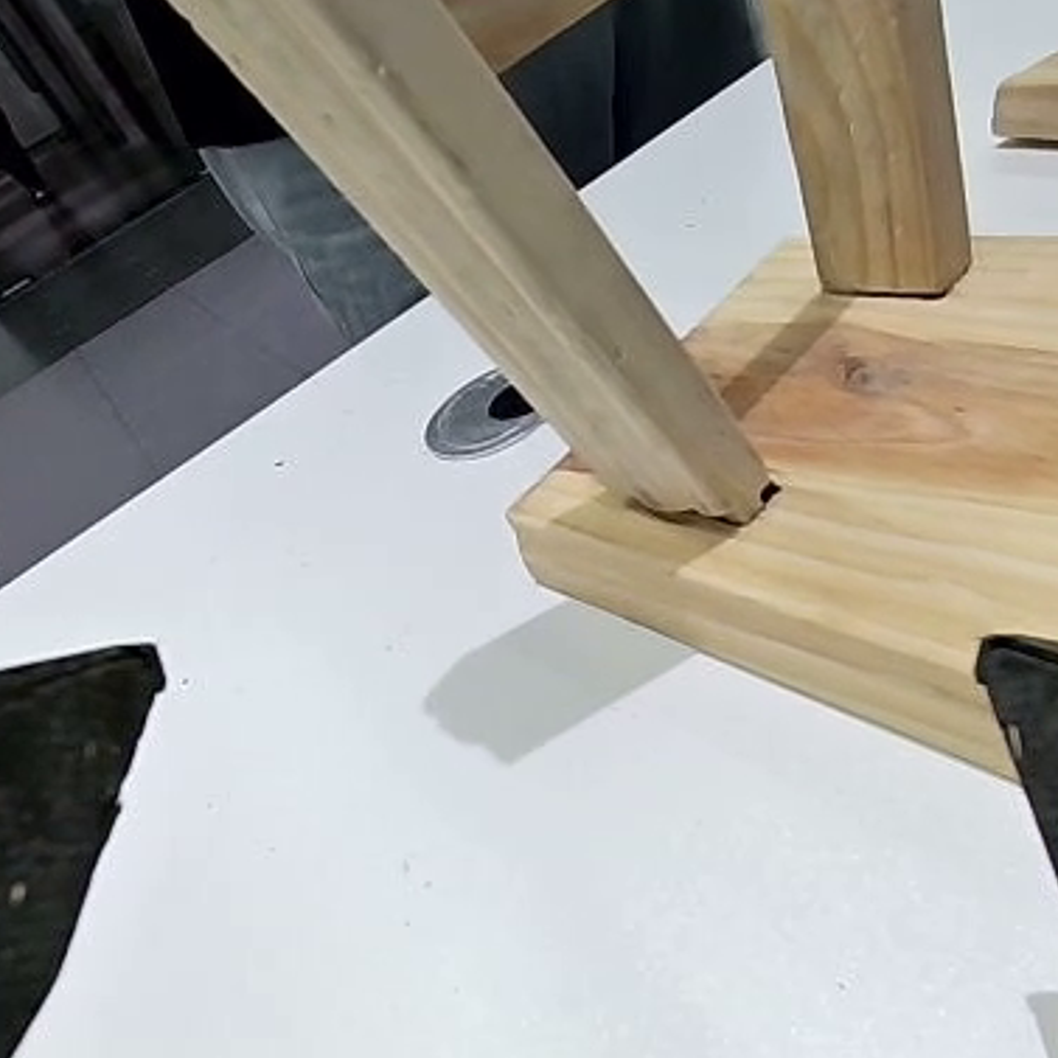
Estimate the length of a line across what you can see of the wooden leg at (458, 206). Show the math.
Actual size ≈ 3.3 cm
Opposite edges: (403, 256), (535, 138)
Apparent size = √((535 - 403)² + (256 - 138)²) = 177 px
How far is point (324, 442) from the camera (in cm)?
36.3
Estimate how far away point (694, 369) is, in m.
0.176
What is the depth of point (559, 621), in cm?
23.3
